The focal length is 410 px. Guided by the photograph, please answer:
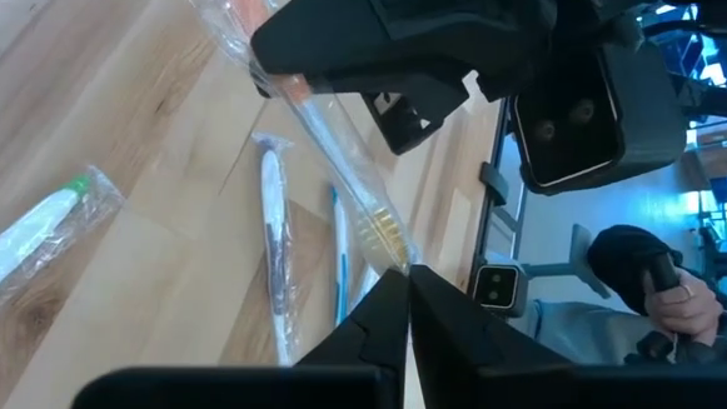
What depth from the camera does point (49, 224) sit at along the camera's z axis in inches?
7.79

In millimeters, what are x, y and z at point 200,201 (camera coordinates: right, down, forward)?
(-100, -1, 252)

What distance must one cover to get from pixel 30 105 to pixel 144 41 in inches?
2.79

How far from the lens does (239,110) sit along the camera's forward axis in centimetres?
27.8

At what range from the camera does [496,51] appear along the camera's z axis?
0.419ft

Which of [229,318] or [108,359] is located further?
[229,318]

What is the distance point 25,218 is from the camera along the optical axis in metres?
0.192

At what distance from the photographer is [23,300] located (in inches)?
7.48

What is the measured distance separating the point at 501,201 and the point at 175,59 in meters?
0.379

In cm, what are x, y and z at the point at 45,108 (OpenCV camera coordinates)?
(-16.0, -4.8, 20.6)

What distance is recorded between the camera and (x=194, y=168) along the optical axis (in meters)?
0.252

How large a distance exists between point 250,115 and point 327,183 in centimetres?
7.6

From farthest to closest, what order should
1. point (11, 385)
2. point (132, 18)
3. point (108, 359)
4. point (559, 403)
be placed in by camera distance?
point (132, 18) → point (108, 359) → point (11, 385) → point (559, 403)

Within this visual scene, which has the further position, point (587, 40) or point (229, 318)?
point (229, 318)

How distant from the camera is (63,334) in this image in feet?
0.650

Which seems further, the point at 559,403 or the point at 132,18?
the point at 132,18

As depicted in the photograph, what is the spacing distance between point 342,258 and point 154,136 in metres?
0.150

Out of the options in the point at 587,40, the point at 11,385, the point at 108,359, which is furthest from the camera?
the point at 108,359

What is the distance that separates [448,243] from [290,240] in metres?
0.186

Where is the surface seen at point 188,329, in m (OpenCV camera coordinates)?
(-0.102, 0.073, 0.237)

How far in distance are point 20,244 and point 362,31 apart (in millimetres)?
188

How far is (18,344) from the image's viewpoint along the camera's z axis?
0.187 m

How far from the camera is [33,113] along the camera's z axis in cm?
20.2
